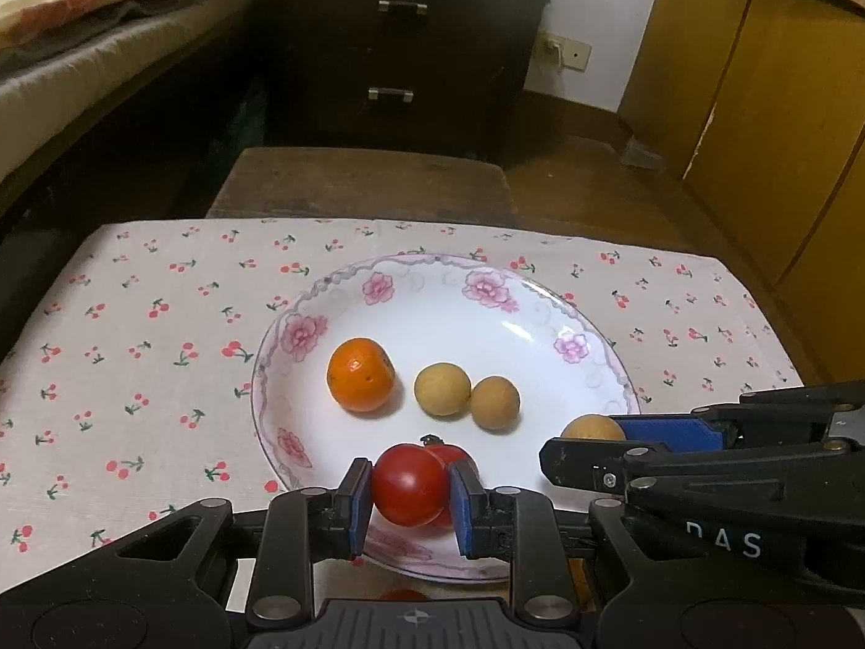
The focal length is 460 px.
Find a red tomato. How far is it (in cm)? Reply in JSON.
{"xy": [408, 485], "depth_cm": 14.3}
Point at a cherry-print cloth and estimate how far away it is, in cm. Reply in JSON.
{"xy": [107, 380], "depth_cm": 21.6}
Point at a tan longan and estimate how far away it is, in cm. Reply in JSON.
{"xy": [590, 428], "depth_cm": 17.4}
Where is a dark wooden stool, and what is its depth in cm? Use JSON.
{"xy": [368, 185], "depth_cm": 40.3}
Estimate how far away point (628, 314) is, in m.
0.31
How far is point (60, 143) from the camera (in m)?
0.26
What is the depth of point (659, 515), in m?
0.10
